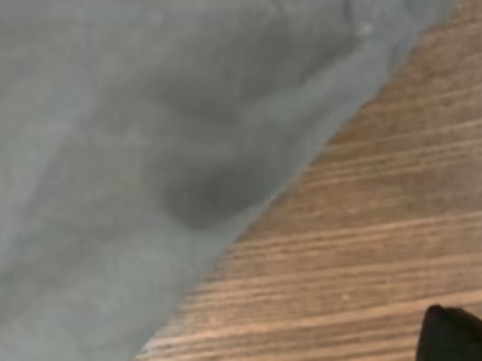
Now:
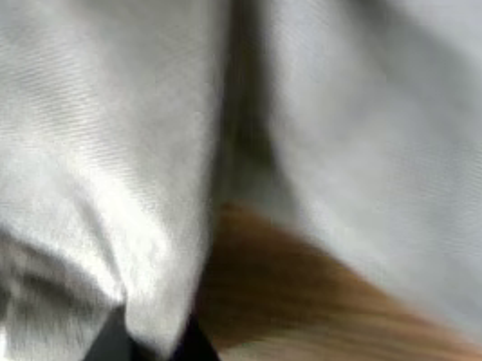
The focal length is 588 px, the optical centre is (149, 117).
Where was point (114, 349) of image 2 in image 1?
on the gripper
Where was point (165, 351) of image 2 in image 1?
on the gripper
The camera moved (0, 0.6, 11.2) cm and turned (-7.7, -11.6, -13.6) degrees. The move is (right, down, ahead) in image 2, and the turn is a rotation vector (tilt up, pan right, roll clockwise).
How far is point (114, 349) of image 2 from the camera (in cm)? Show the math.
In image 1: it moves with the camera, so can't triangulate
Estimated depth: about 7.3 cm
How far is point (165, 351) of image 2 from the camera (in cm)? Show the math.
In image 1: it moves with the camera, so can't triangulate
Estimated depth: about 7.6 cm
